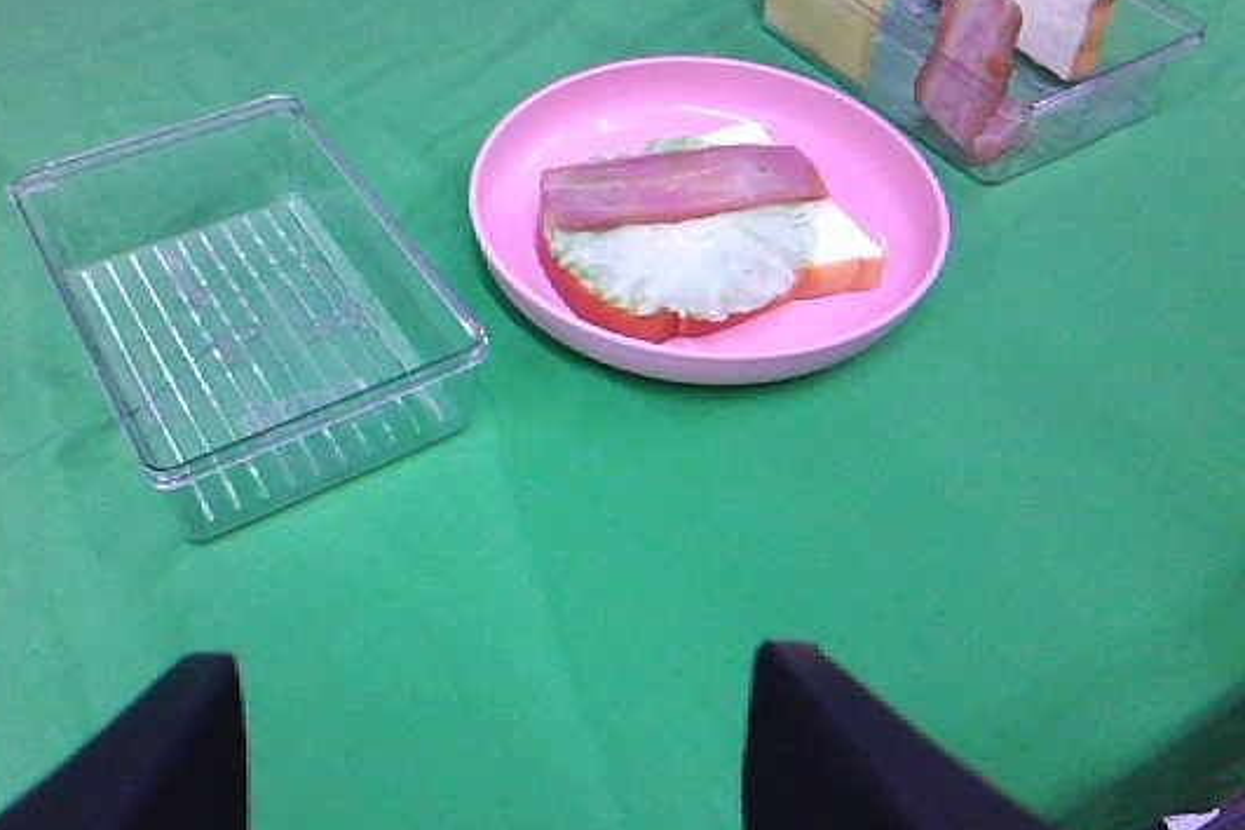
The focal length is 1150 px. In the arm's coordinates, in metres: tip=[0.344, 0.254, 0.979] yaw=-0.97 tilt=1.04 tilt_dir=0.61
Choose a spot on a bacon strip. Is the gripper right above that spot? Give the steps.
Bacon strip: at (685, 184)
Spot straight below the gripper: below the picture
Error right in the picture ≈ 0.091 m
Error up in the picture ≈ 0.358 m
Picture right, in the arm's axes = (cos(yaw), sin(yaw)) = (cos(-0.97), sin(-0.97)) = (0.565, -0.825)
Picture up, in the arm's axes = (-sin(yaw), cos(yaw)) = (0.825, 0.565)
Move = error right × picture right + error up × picture up = 0.091 × (0.565, -0.825) + 0.358 × (0.825, 0.565) = (0.347, 0.127) m
Target = tip + move = (0.344, 0.254) + (0.347, 0.127) = (0.691, 0.381) m
Length of the move = √(0.347² + 0.127²) = 0.370 m
Lined up (within 0.02 m)? 0.370 ≥ 0.02, so no
